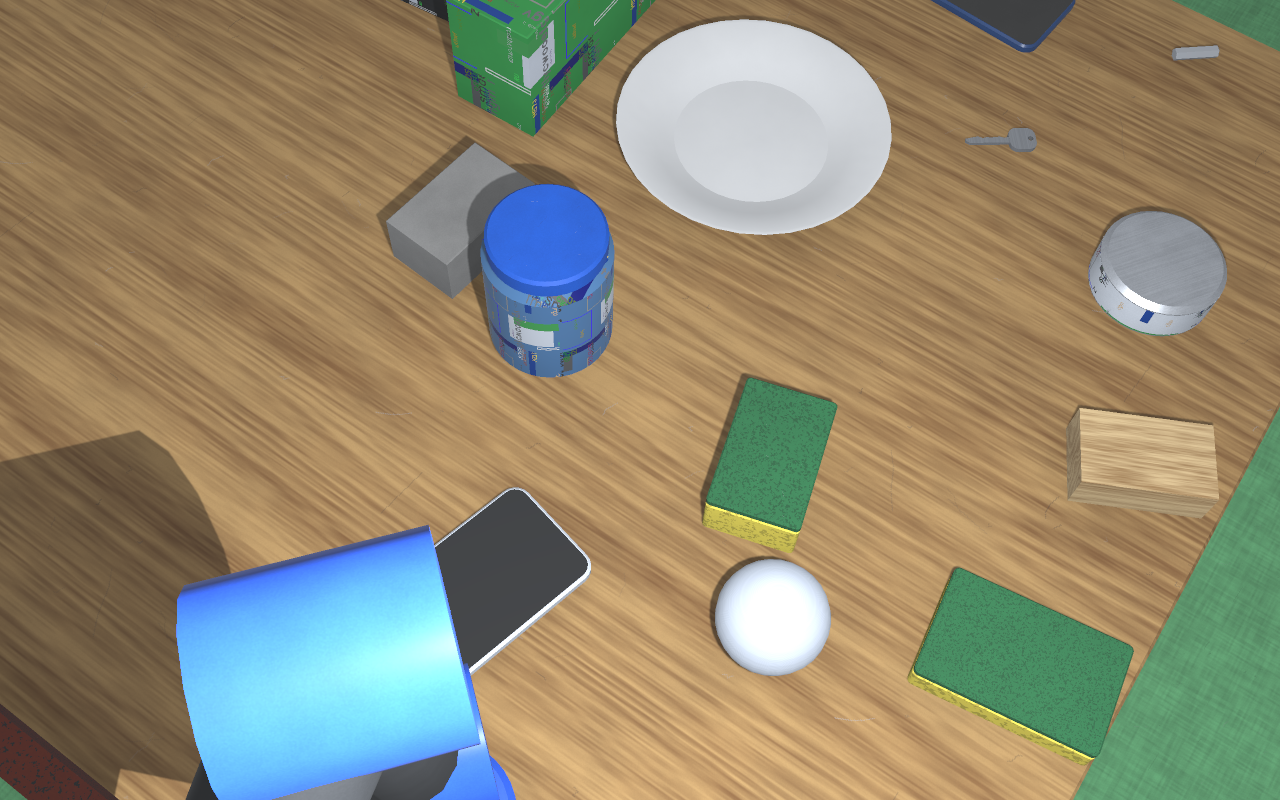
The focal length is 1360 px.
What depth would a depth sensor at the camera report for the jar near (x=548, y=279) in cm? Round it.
80
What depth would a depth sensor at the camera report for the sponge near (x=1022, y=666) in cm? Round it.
78
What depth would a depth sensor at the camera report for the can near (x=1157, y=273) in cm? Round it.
91
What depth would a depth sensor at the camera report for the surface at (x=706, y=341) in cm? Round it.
91
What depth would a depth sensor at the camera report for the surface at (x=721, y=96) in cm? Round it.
101
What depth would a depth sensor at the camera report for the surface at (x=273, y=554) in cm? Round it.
83
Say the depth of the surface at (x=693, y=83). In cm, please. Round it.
101
